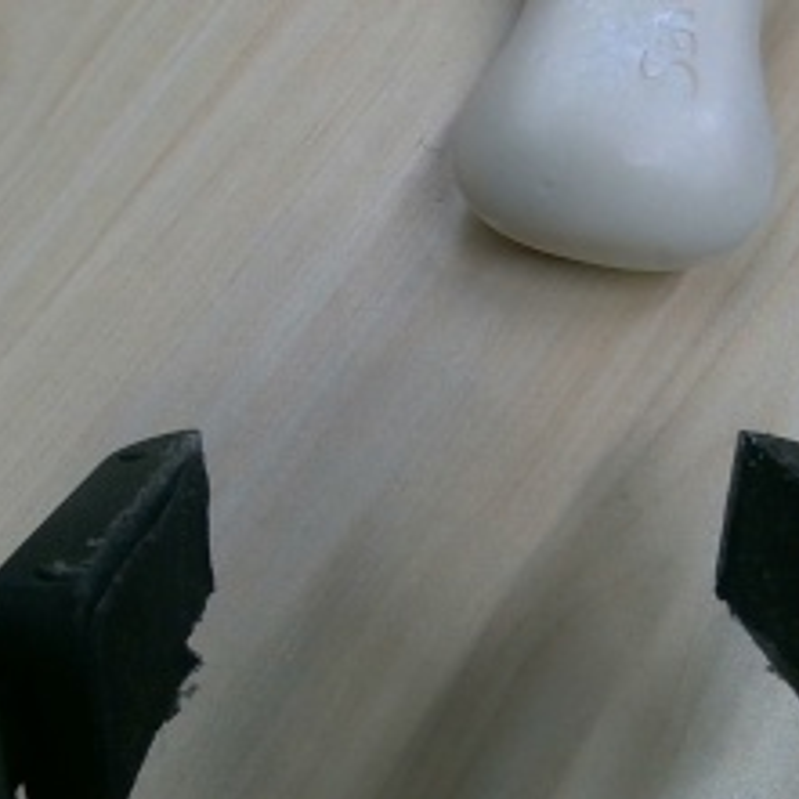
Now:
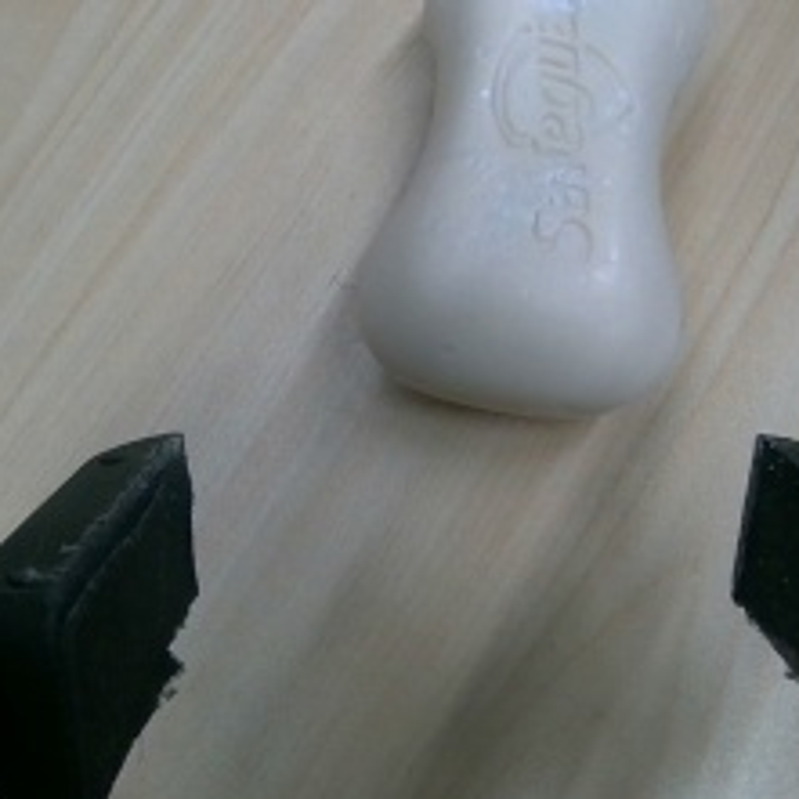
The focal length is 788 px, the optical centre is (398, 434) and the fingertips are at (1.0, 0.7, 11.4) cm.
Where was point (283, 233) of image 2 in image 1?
[371, 95]
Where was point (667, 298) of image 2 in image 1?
[766, 148]
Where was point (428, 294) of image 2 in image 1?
[530, 126]
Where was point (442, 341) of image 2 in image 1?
[542, 176]
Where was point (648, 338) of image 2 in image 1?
[746, 184]
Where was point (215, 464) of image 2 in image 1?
[295, 311]
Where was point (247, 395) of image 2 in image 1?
[330, 246]
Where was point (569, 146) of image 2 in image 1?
out of view
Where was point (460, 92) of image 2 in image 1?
out of view
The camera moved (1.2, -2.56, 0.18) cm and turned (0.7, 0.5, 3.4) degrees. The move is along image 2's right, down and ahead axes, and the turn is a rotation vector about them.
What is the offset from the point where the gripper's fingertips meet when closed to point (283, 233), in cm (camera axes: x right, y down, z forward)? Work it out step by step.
Same point in image 1: (371, 95)
Lens distortion: small
Without the rotation = (371, 95) rotated by (-0.7, -0.5, -3.4) degrees = (345, 109)
Shift in y = 109 - 233 = -124 px
Pixels from centre = 109 - 434 = -325 px
Depth = (focal length * move down - pixels from centre * move ahead) / shift = (788 * (-2.56) - (-325) * 0.18) / (-124) = (-2017.28 - (-58.5)) / (-124) = -1958.78 / (-124) = 15.8 cm
Right of the camera = (x - centre x) * depth / focal length = (283 - 398) * 15.8 / 788 = -2.3 cm
Down from the camera = (y - centre y) * depth / focal length = (233 - 434) * 15.8 / 788 = -4.0 cm
From the fingertips = (right, down, depth) - fingertips = (-2.3, -4.0, 15.8) - (1.0, 0.7, 11.4) = (-3.3, -4.7, 4.4) cm
Between the fingers? no
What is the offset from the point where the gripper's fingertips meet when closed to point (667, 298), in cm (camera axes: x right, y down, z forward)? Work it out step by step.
Same point in image 1: (766, 148)
Lens distortion: small
Without the rotation = (766, 148) rotated by (-0.7, -0.5, -3.4) degrees = (739, 139)
Shift in y = 139 - 298 = -159 px
Pixels from centre = 139 - 434 = -295 px
Depth = (focal length * move down - pixels from centre * move ahead) / shift = (788 * (-2.56) - (-295) * 0.18) / (-159) = (-2017.28 - (-53.1)) / (-159) = -1964.18 / (-159) = 12.4 cm
Right of the camera = (x - centre x) * depth / focal length = (667 - 398) * 12.4 / 788 = 4.2 cm
Down from the camera = (y - centre y) * depth / focal length = (298 - 434) * 12.4 / 788 = -2.1 cm
From the fingertips = (right, down, depth) - fingertips = (4.2, -2.1, 12.4) - (1.0, 0.7, 11.4) = (3.2, -2.8, 1.0) cm
Between the fingers? no
